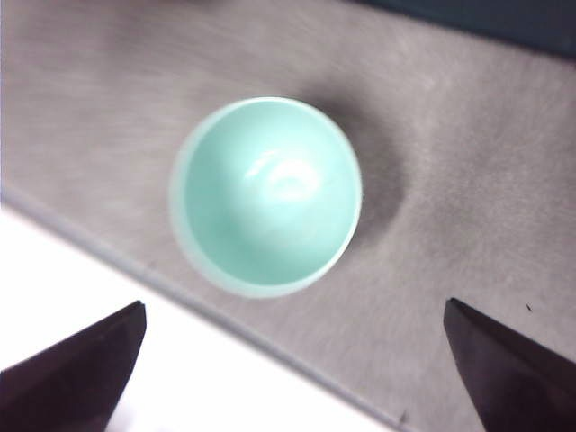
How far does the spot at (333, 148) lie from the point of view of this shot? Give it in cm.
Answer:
~26.4 centimeters
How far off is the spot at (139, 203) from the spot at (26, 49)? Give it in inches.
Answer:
~7.7 inches
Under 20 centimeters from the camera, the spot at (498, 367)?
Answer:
yes
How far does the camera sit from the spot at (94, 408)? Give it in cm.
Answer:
~9.7 centimeters
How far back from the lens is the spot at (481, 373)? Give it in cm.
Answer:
~10.2 centimeters
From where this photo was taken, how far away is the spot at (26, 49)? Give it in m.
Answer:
~0.380 meters
